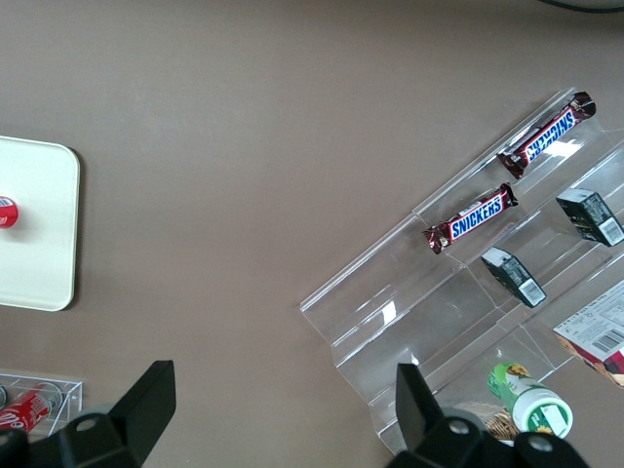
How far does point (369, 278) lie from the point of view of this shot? 60.5cm.
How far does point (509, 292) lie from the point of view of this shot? 52.3cm.
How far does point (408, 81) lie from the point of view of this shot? 57.3cm.
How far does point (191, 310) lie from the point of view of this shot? 62.1cm.
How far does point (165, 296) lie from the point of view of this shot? 61.9cm.
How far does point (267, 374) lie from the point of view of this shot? 63.3cm.
